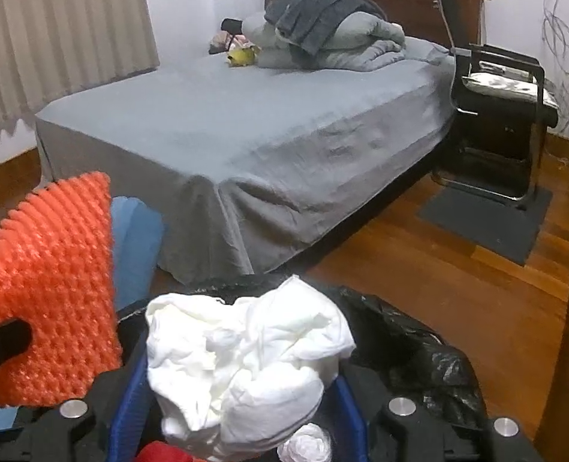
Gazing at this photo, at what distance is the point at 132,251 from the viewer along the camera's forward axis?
1.603 ft

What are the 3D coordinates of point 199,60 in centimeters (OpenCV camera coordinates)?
(-56.0, -119.8, 233.4)

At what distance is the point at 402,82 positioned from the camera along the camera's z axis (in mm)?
1370

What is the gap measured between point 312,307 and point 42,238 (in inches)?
5.93

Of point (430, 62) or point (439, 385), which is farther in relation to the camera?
point (430, 62)

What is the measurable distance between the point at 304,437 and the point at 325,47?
5.224 feet

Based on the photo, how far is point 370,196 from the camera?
1.225m

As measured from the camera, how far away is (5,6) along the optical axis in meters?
1.528

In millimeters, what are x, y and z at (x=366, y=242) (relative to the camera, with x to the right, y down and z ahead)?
(286, 41, 1269)

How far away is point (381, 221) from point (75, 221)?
4.215 ft

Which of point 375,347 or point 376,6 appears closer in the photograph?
point 375,347

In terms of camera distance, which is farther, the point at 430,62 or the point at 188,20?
the point at 188,20

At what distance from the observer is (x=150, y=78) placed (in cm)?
190.6

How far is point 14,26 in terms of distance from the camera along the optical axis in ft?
5.401

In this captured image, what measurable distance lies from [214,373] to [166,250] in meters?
0.934

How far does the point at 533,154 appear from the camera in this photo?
154.0 cm

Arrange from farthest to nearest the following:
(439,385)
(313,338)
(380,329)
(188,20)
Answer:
(188,20)
(380,329)
(439,385)
(313,338)

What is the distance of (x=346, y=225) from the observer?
131.3 cm

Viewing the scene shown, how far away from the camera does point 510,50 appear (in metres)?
1.776

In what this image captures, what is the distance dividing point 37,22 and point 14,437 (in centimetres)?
272.8

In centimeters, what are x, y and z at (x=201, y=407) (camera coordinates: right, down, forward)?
(-2.0, 4.5, 8.4)

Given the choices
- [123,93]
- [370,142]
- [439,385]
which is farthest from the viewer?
[123,93]

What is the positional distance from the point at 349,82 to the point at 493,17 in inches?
54.23
